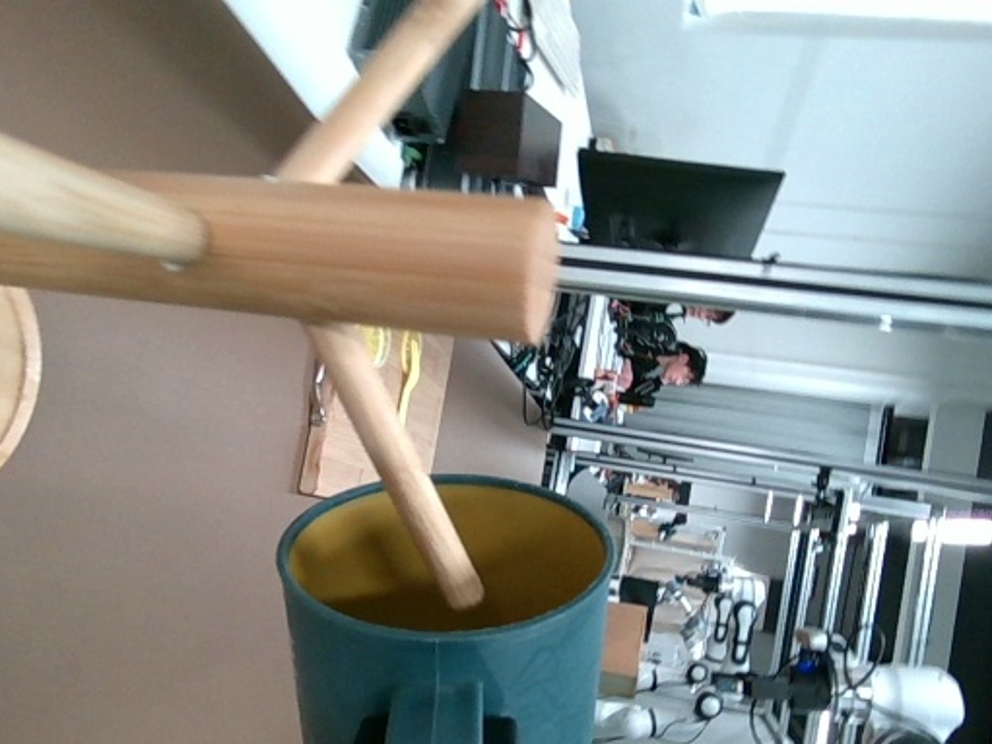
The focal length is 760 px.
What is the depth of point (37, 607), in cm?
40.3
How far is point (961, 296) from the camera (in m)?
0.71
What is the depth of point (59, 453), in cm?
40.3
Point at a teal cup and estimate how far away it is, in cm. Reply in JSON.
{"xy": [381, 645], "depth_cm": 14.1}
